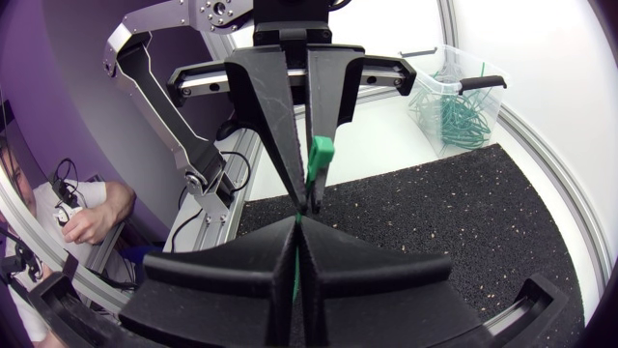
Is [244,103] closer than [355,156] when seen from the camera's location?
Yes

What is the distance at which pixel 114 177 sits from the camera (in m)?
0.970

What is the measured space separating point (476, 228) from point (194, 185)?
1.589ft

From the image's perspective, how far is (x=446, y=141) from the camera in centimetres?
37.0

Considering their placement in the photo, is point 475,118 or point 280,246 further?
point 475,118

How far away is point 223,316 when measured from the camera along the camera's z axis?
0.106 ft

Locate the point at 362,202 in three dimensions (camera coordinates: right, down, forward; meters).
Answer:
(0.110, 0.069, 0.369)

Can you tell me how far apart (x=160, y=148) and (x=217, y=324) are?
5.309 ft

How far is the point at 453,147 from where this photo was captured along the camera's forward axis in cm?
38.0

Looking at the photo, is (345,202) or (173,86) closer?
(173,86)

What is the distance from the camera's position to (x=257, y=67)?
96 mm

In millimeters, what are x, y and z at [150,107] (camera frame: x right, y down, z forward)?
(-254, -94, 301)

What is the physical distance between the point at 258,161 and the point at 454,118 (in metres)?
0.490

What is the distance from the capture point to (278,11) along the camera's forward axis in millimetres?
109

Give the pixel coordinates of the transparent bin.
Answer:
(454, 97)

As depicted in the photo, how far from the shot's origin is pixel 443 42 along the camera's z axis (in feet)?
1.776

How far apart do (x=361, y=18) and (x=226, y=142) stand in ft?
2.001

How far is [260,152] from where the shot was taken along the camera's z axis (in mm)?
626
